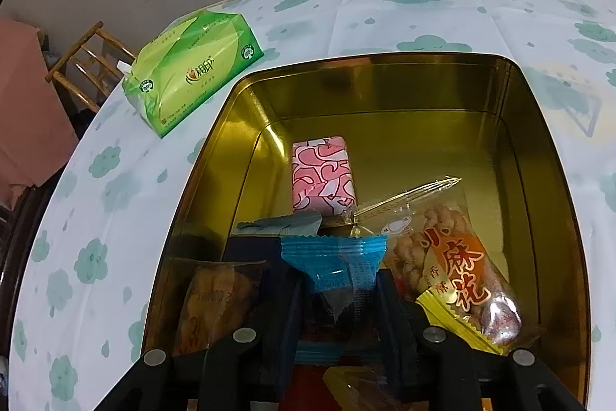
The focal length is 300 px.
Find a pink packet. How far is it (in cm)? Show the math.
Pixel: (321, 169)
Opposite edges: (292, 182), (350, 173)
Apparent size = √((350 − 292)² + (182 − 173)²) = 59 px
Real size ≈ 3.1 cm
Depth = focal length × real size ÷ apparent size = 300 × 3.1 ÷ 59 = 15.8 cm
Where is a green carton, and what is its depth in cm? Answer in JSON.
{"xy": [204, 49], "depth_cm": 23.6}
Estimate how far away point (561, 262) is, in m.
0.099
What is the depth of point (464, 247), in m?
0.120
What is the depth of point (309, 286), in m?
0.105
